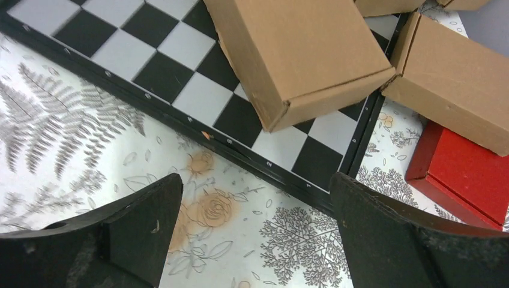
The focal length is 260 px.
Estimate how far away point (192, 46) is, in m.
0.220
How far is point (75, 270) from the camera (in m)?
0.064
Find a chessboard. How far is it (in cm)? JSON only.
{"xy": [138, 45], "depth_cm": 21.1}
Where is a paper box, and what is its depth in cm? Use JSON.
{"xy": [457, 171], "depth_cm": 23.1}
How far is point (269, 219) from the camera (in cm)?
21.1
